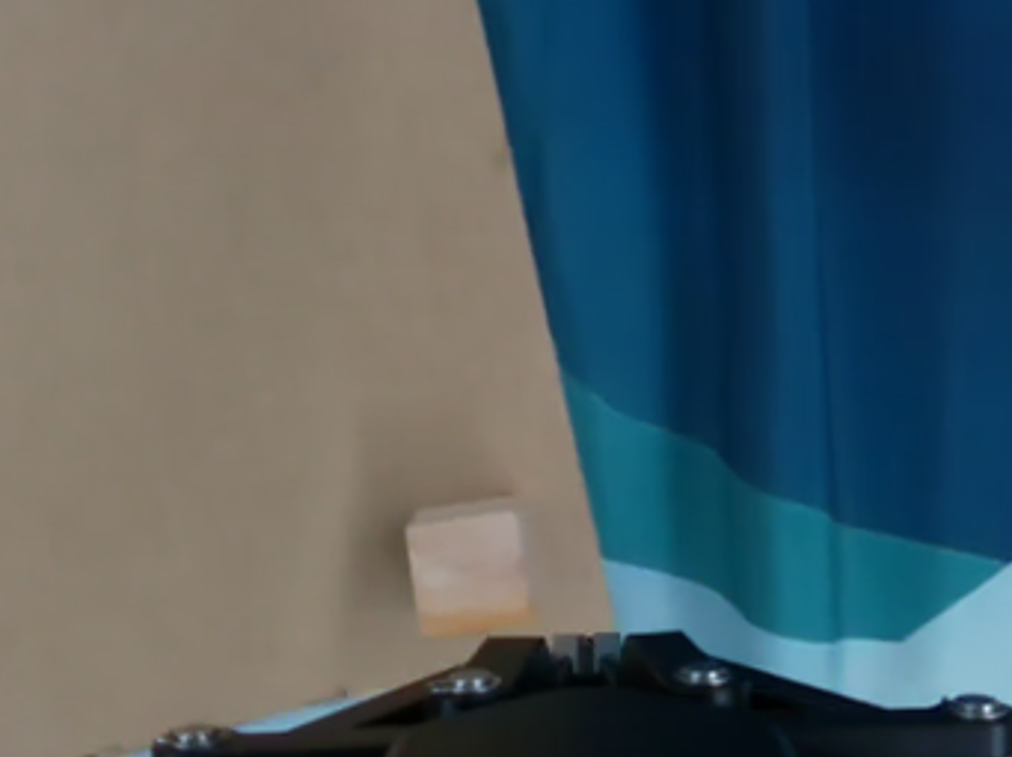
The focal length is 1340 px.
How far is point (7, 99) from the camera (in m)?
0.40
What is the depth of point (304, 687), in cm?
39.7
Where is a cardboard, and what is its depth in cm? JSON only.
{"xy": [66, 105], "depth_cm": 39.7}
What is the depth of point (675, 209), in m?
0.40
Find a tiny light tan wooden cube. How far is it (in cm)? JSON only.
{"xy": [461, 535], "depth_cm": 36.7}
